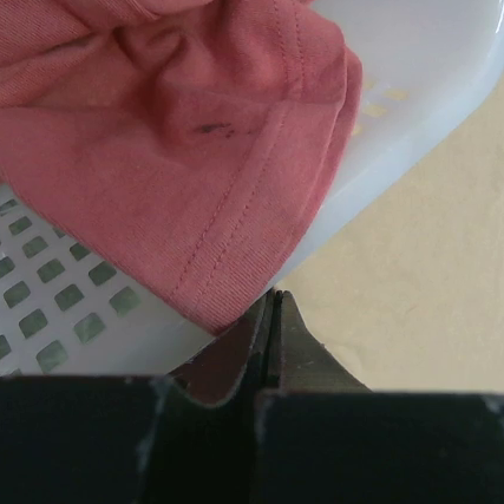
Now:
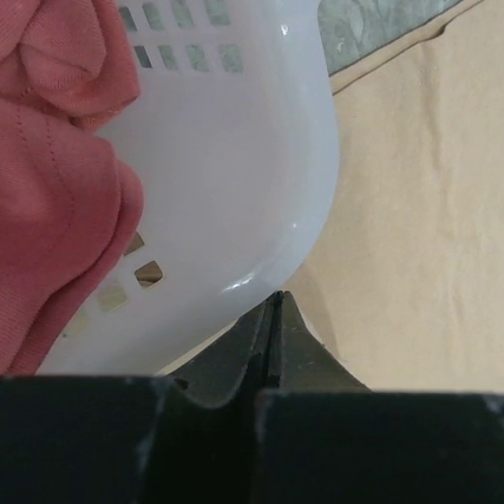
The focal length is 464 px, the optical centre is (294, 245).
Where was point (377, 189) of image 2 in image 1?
hidden
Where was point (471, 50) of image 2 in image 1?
out of view
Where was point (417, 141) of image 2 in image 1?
hidden
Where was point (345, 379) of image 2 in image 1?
on the gripper
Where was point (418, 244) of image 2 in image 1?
[494, 124]
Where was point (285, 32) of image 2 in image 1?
out of view
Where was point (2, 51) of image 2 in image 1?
out of view
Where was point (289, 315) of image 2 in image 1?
on the gripper
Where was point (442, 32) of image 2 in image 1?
out of view
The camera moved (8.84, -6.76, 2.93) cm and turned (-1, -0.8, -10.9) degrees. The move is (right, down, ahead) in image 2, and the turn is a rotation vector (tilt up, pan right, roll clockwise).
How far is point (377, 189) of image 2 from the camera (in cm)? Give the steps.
In image 1: hidden, so can't triangulate
Depth ≈ 27.5 cm
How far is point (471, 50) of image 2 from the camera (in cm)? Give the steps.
In image 1: out of view, so can't triangulate
Depth ≈ 26.5 cm
